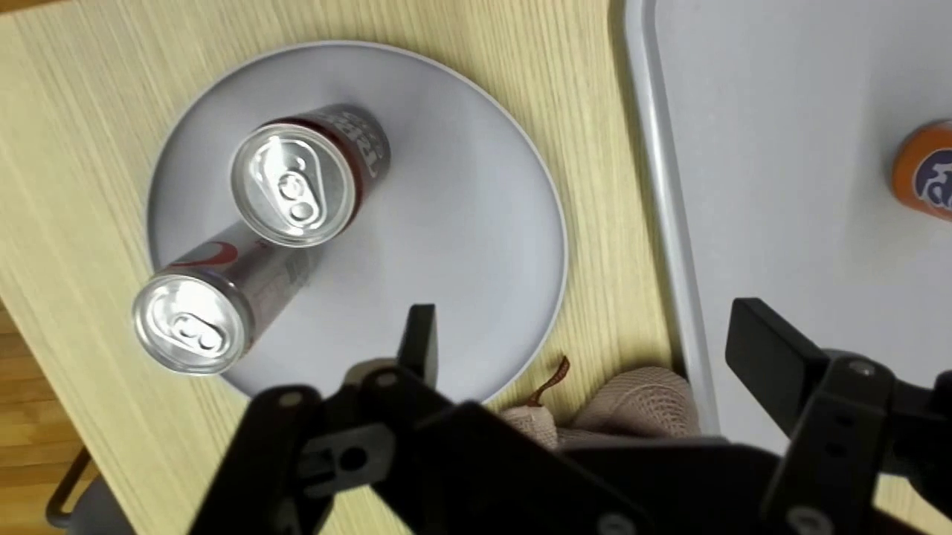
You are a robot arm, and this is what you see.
The real-world width of the silver lid at (x=292, y=175) is close to 0.054 meters.
Comparing the round plate at (x=451, y=242) with the silver lid at (x=292, y=175), the nearer to the camera is the silver lid.
The Euclidean distance from the silver lid at (x=292, y=175) to the orange can at (x=924, y=160) measures 0.348 meters.
The estimated depth of the orange can at (x=924, y=160) from the camera is 0.315 meters.
